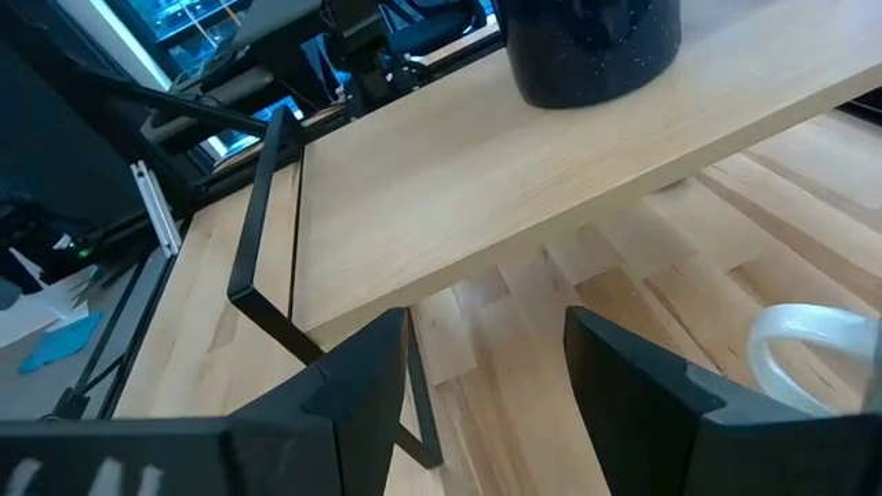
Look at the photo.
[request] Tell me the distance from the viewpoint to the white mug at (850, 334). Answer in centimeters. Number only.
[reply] 15.2
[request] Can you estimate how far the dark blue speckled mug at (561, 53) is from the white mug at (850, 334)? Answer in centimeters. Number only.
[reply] 16.3
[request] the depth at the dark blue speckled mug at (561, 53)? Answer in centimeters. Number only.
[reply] 21.6
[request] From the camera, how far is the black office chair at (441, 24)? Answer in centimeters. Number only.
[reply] 234.5
